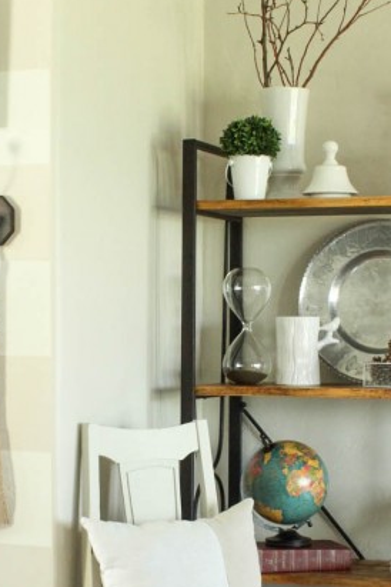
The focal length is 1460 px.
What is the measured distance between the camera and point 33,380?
307 centimetres

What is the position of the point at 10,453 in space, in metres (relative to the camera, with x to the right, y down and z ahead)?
(-0.39, 0.34, 3.09)

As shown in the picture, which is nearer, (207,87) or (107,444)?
(107,444)

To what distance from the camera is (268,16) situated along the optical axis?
147 inches

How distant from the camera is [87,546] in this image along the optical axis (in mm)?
3113

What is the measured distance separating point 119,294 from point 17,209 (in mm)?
389

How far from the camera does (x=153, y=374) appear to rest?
11.7 feet

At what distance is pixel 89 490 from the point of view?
3120mm

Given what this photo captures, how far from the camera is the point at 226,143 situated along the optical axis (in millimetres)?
3534

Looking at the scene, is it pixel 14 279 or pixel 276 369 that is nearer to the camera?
pixel 14 279

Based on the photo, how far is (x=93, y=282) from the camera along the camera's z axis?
3238 mm

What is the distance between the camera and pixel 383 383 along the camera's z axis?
3.37 metres

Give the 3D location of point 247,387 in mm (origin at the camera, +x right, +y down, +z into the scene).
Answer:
(124, 225, 3490)

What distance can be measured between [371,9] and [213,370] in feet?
3.27

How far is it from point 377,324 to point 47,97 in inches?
41.8

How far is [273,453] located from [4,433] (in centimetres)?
73

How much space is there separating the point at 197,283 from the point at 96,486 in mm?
826

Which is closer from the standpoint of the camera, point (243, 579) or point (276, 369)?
point (243, 579)

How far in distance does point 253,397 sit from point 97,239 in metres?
0.73

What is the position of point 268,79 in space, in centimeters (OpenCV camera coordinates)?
(18, -53, 367)

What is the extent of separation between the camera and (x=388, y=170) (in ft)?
12.1
